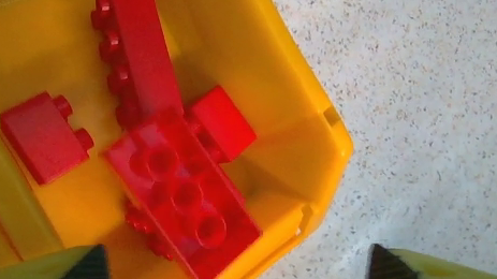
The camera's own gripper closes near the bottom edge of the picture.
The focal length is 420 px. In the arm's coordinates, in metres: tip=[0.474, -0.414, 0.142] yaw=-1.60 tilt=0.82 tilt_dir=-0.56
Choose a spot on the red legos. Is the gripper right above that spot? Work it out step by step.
Red legos: pixel (177, 186)
Where the gripper would land: (118, 234)
Gap right in the picture ≈ 0.009 m
Gap up in the picture ≈ 0.020 m
Picture right, in the arm's axes = (cos(yaw), sin(yaw)) = (cos(-1.60), sin(-1.60)) = (-0.029, -1.000)
Picture up, in the arm's axes = (-sin(yaw), cos(yaw)) = (1.000, -0.029)
Move = gap right × picture right + gap up × picture up = 0.009 × (-0.029, -1.000) + 0.020 × (1.000, -0.029) = (0.020, -0.010) m
Target = tip + move = (0.474, -0.414) + (0.020, -0.010) = (0.494, -0.424) m
Distance to move = √(0.020² + (-0.010)²) = 0.022 m
Lined up (within 0.02 m)? 0.022 ≥ 0.02, so no
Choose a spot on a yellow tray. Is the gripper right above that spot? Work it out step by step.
Yellow tray: pixel (319, 111)
Where the gripper would land: (118, 234)
Gap right in the picture ≈ 0.059 m
Gap up in the picture ≈ 0.051 m
Picture right, in the arm's axes = (cos(yaw), sin(yaw)) = (cos(-1.60), sin(-1.60)) = (-0.029, -1.000)
Picture up, in the arm's axes = (-sin(yaw), cos(yaw)) = (1.000, -0.029)
Move = gap right × picture right + gap up × picture up = 0.059 × (-0.029, -1.000) + 0.051 × (1.000, -0.029) = (0.049, -0.060) m
Target = tip + move = (0.474, -0.414) + (0.049, -0.060) = (0.523, -0.474) m
Distance to move = √(0.049² + (-0.060)²) = 0.077 m
Lined up (within 0.02 m)? 0.077 ≥ 0.02, so no
